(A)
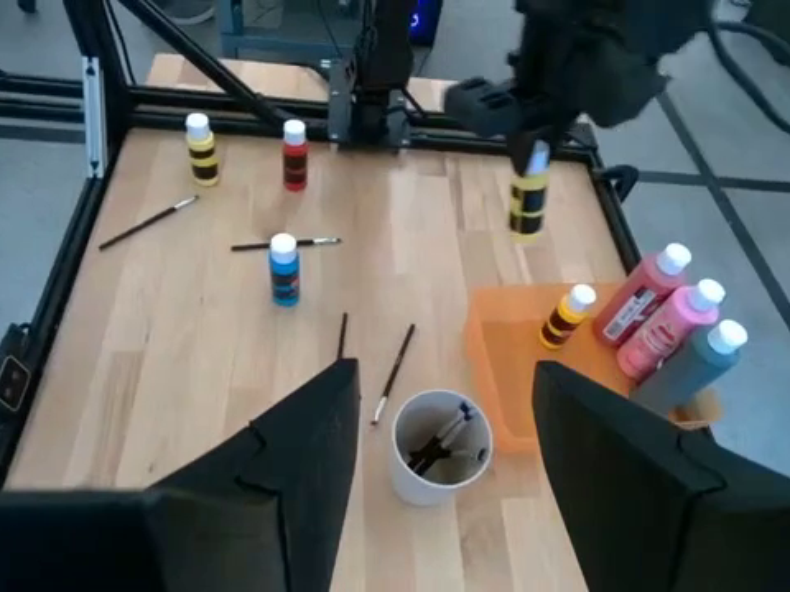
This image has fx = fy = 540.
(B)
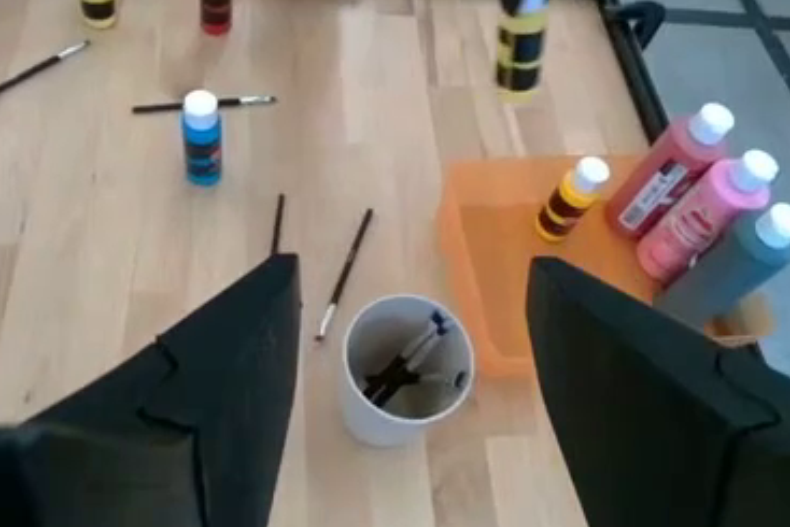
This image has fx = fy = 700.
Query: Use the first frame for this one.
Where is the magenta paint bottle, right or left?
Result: Right
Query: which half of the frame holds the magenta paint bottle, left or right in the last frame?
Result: Right
